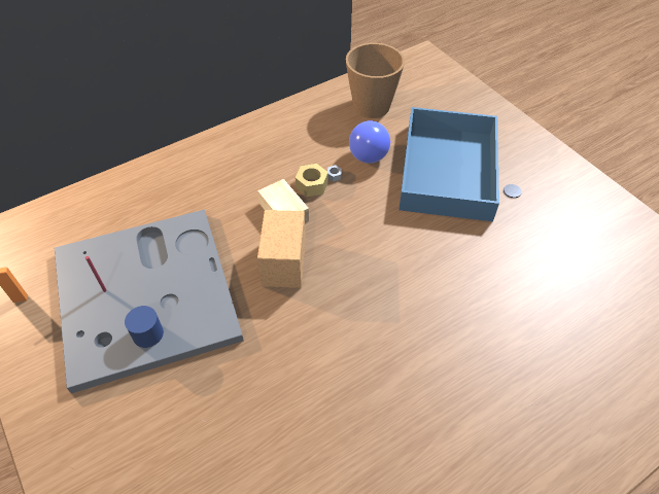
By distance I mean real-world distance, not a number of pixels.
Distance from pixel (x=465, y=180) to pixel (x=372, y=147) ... 135 mm
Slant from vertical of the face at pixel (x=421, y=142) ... 90°
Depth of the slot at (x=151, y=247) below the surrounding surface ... 11 mm
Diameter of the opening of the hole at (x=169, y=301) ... 21 mm
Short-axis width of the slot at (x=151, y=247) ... 32 mm
